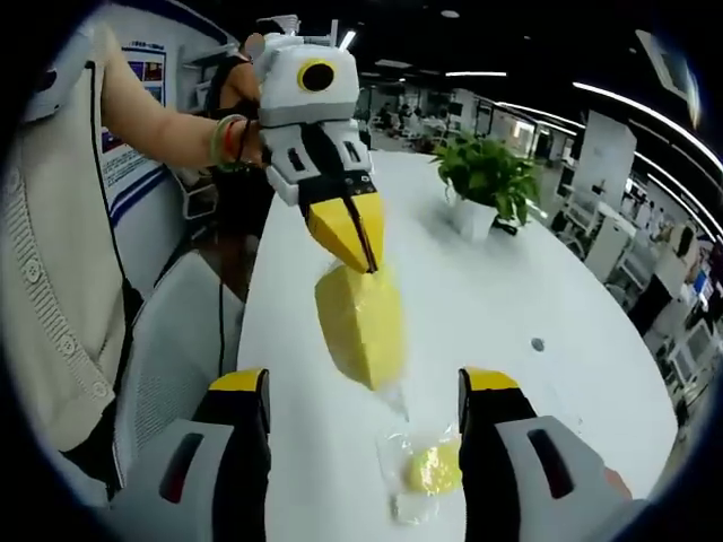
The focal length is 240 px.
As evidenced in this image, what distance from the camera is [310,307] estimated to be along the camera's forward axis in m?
0.465

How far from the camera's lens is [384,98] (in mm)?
4719

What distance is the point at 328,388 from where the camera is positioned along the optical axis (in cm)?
33.5

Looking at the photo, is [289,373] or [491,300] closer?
[289,373]

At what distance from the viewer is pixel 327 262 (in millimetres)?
578

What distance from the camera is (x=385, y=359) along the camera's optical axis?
0.147m

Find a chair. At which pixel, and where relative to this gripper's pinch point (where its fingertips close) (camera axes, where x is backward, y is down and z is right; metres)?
[170, 349], offset (-0.126, 0.068, -0.301)

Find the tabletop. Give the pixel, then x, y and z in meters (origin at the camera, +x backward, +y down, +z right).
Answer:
(475, 294), at (-0.522, 0.064, 0.266)

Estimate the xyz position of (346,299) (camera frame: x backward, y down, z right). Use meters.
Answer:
(-0.149, 0.020, -0.011)

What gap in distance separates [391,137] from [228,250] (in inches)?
193.62

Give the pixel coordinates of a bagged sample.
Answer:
(428, 473)

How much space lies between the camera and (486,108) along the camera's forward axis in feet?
13.369

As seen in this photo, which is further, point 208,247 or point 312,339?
point 208,247

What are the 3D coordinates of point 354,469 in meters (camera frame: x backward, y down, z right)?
(-0.237, 0.274, -0.012)

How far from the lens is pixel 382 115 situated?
5.016 meters

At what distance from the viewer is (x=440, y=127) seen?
15.822 feet

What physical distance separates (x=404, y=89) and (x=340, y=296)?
6.201 m

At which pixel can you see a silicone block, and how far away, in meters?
(362, 322), 0.144 meters

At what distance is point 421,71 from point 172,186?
5.616 m

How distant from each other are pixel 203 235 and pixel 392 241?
2.009 m

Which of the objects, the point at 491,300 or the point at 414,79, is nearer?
the point at 491,300

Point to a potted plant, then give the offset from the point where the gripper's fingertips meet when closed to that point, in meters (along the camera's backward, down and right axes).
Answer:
(489, 186), offset (-0.446, -0.281, 0.343)
